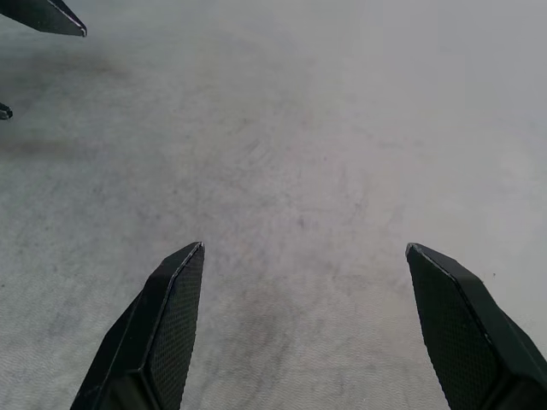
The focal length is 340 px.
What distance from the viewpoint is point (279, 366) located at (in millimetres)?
131

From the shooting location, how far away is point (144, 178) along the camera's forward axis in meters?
0.18

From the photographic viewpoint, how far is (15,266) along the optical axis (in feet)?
0.47

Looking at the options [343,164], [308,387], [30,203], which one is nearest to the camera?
[308,387]

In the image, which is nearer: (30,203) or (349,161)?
(30,203)

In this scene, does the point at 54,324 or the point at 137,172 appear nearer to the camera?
the point at 54,324

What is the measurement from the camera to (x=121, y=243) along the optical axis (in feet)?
0.51

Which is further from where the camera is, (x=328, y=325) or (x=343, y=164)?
(x=343, y=164)

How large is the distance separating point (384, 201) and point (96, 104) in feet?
0.61

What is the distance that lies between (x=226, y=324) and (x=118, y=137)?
0.13m

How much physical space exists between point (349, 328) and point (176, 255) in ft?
0.28

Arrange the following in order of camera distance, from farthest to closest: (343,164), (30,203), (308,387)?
(343,164) > (30,203) > (308,387)

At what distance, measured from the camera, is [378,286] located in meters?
0.15

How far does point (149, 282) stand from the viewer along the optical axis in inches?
3.11

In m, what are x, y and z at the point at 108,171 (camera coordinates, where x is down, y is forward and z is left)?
(-0.019, 0.179, 0.086)

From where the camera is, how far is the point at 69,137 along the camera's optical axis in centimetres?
19.1

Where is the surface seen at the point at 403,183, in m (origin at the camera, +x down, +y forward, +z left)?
(-0.014, 0.197, -0.079)

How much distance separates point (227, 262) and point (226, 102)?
0.390ft

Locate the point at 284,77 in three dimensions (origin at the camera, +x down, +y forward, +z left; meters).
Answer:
(-0.097, 0.251, -0.011)

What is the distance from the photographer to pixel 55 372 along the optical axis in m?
0.12

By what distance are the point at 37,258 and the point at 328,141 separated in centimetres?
16.6

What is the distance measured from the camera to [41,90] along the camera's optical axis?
0.21 meters

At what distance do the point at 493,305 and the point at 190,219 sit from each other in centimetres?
12.9
